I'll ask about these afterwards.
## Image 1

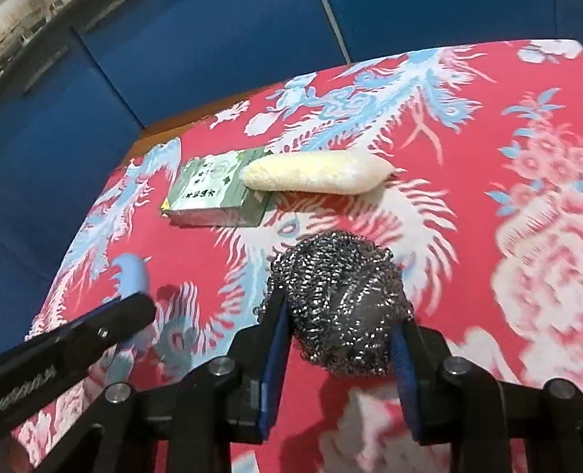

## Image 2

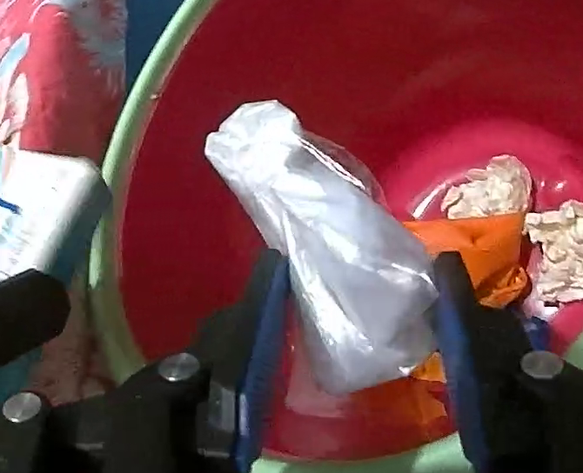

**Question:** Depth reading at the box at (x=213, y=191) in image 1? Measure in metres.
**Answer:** 0.253

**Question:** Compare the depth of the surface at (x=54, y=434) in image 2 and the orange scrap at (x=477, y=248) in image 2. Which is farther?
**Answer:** orange scrap at (x=477, y=248) in image 2

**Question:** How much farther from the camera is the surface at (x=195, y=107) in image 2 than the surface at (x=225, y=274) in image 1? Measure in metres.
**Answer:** 0.041

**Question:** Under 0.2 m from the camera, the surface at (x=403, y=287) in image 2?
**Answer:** Yep

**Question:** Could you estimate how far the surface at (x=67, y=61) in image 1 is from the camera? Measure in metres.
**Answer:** 0.461

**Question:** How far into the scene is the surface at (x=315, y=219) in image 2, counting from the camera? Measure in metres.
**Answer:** 0.116

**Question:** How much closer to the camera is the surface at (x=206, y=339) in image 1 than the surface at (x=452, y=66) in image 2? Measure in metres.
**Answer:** 0.096

